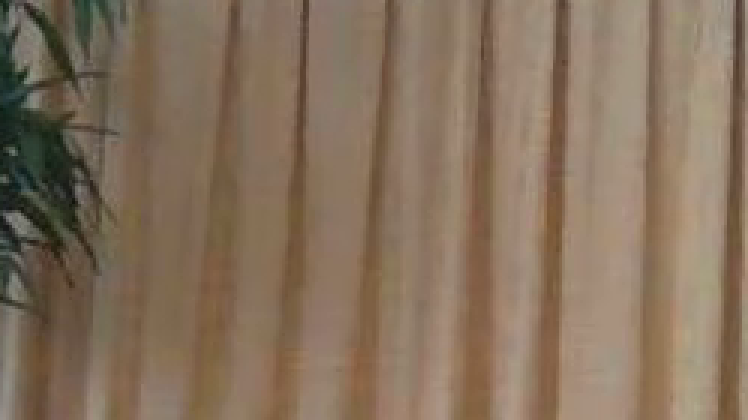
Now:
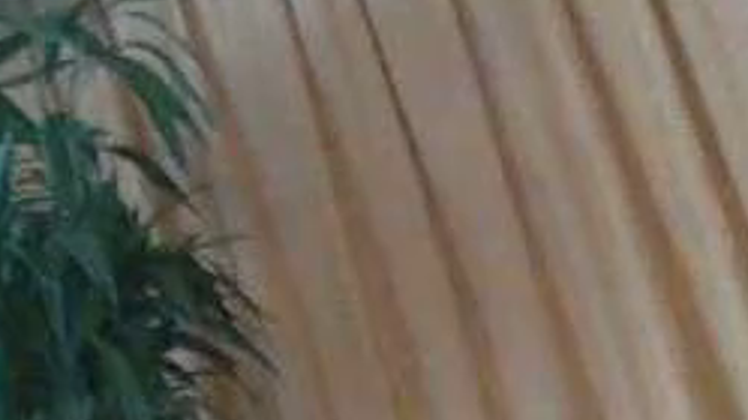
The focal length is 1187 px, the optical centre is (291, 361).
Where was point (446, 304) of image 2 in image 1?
[276, 268]
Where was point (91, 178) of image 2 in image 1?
out of view
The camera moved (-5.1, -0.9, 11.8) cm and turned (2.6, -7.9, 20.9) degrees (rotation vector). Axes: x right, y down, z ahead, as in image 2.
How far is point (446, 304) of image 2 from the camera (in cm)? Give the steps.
Match in image 1: (276, 268)
Lens distortion: small
Corrected for the turn = (276, 268) rotated by (-2.6, 7.9, -20.9) degrees = (414, 302)
Disparity in x = 414 - 446 = -32 px
Pixels from centre = 414 - 291 = 123 px
Depth = (focal length * move right - pixels from centre * move ahead) / disparity = (1187 * (-5.1) - 123 * 11.8) / (-32) = (-6053.7 - 1451.4) / (-32) = -7505.1 / (-32) = 234.5 cm
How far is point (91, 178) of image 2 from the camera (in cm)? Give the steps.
Match in image 1: out of view, so can't triangulate
Estimated depth: about 193.0 cm
